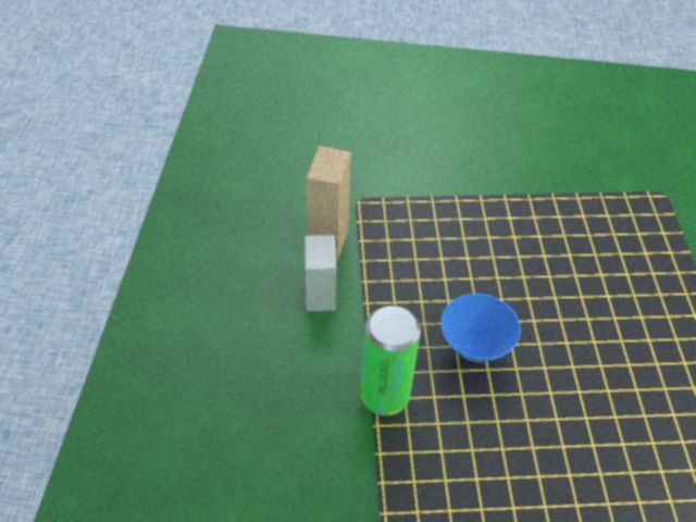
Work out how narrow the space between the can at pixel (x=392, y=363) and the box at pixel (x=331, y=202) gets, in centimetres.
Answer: 17
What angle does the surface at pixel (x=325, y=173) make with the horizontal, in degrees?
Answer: 0
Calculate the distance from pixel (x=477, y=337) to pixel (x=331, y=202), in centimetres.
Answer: 23
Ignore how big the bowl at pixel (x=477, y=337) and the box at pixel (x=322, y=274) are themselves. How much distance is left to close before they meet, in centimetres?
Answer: 12
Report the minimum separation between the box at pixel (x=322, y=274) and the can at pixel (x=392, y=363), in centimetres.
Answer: 10
